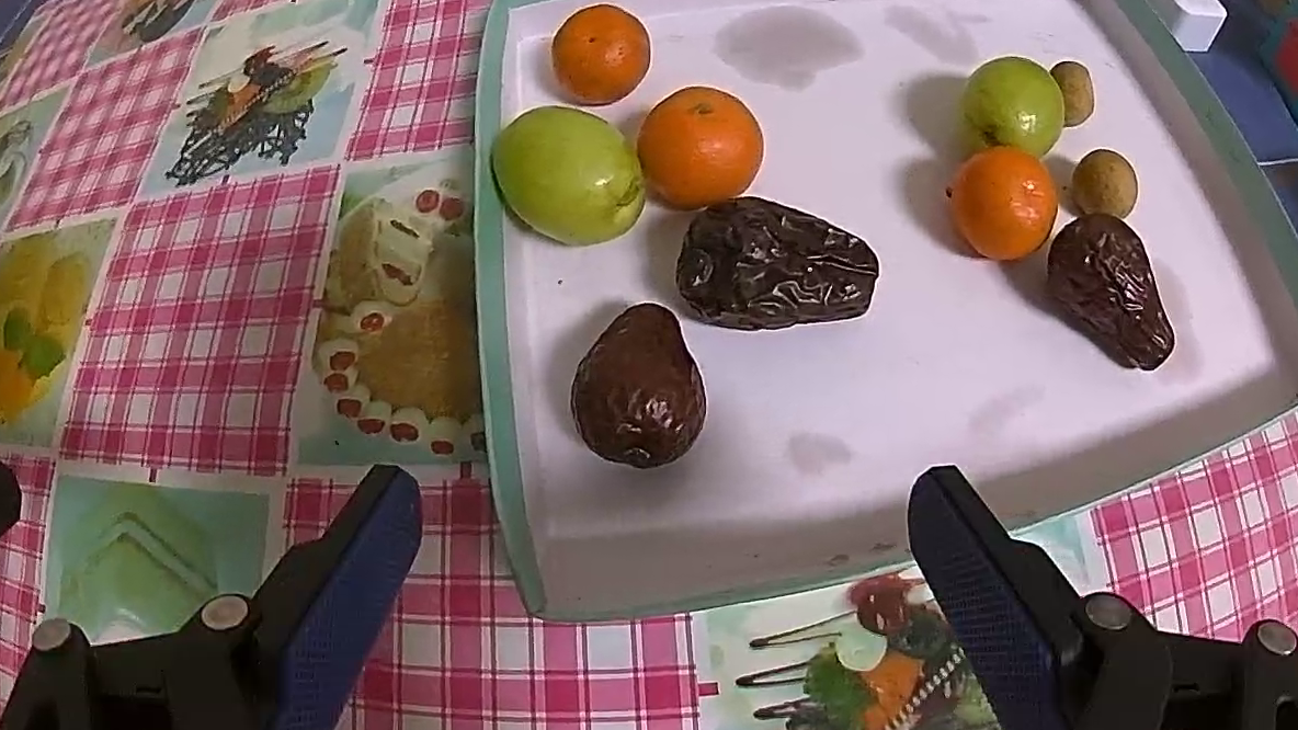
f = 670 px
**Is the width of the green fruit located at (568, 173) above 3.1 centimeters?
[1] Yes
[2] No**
[1]

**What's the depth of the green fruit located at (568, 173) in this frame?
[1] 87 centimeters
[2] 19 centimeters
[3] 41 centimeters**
[2]

